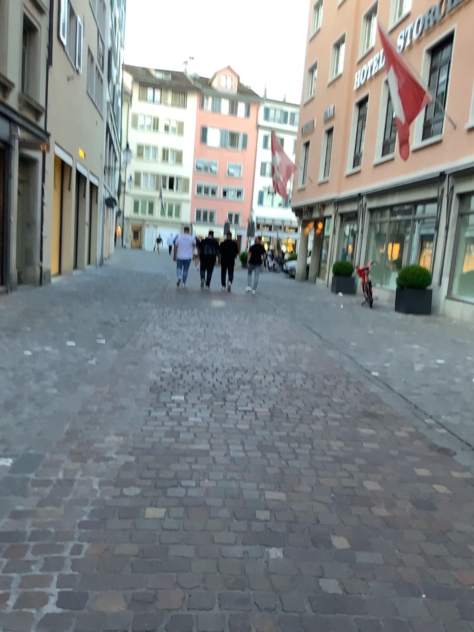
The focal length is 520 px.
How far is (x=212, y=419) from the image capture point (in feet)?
12.3

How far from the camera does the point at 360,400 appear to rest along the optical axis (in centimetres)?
461

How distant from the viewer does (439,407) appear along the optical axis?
450 cm

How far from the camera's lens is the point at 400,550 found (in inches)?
87.4

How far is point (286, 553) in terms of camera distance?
2.14 metres

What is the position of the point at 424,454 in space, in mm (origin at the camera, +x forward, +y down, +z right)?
(3389, 937, 1217)

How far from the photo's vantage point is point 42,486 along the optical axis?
8.59ft

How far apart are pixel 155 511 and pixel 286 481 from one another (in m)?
0.76

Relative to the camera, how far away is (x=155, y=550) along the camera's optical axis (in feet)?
6.91

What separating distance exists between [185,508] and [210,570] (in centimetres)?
48

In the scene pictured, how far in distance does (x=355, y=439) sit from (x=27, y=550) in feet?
7.32

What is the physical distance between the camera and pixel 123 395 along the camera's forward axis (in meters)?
4.24

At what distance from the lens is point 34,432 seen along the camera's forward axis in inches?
133

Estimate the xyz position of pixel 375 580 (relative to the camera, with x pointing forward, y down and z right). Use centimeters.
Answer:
(201, 104, 53)

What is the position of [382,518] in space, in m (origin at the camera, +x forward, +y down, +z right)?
(2.47, 0.99, 0.69)

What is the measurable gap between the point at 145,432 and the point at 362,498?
1473 mm
